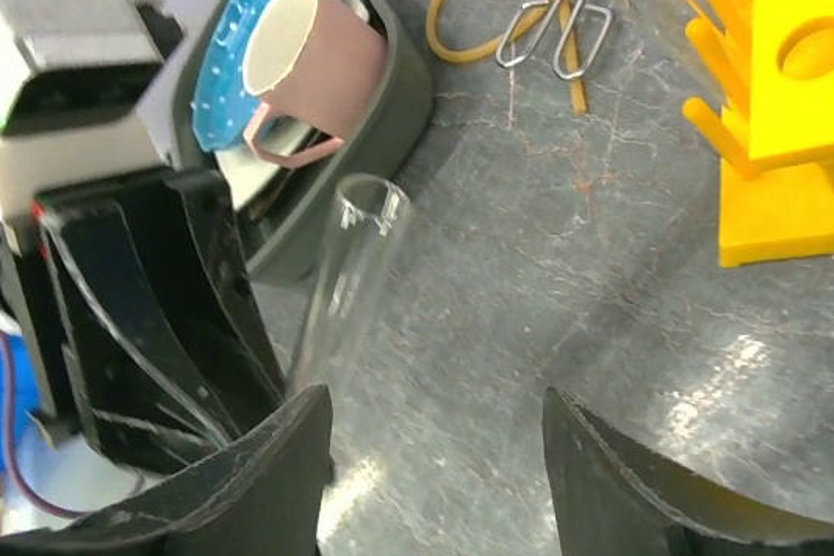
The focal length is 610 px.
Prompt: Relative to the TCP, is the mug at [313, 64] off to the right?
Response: no

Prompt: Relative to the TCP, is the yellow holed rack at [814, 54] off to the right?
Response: yes

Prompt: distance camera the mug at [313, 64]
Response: about 383 mm

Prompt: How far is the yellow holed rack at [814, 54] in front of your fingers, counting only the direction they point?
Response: about 113 mm

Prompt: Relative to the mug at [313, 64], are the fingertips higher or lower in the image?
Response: lower

